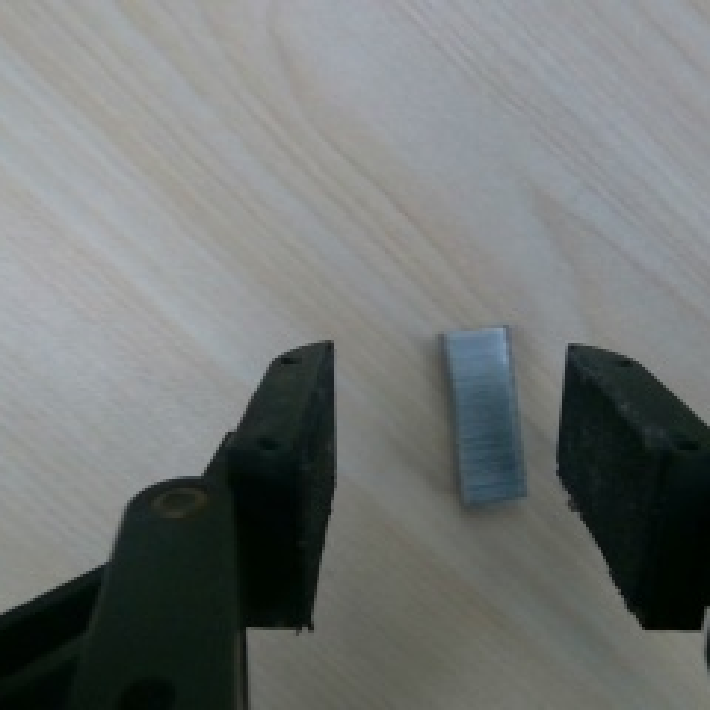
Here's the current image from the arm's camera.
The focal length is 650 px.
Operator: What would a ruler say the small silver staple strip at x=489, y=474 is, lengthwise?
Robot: around 0.034 meters
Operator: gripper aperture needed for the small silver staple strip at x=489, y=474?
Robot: around 0.012 meters
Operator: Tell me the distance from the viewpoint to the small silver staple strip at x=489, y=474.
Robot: around 0.127 meters
